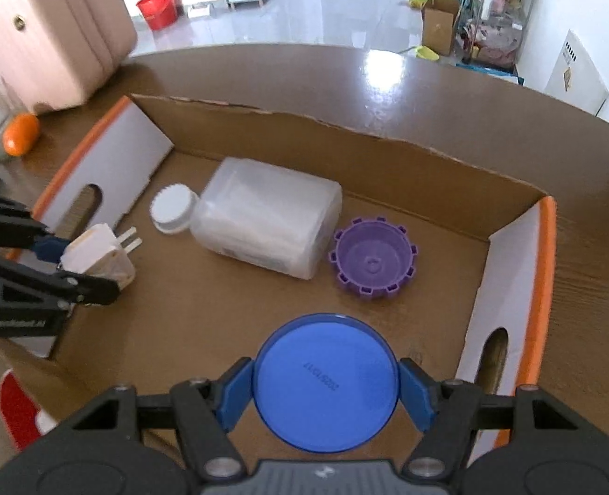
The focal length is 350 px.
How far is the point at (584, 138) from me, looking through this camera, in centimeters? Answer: 27.7 cm
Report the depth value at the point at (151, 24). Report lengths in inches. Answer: 85.6 in
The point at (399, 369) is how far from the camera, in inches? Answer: 4.9 in
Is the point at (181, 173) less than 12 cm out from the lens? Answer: No
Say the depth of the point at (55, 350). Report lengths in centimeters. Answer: 22.6 cm
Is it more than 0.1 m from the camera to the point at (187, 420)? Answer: No
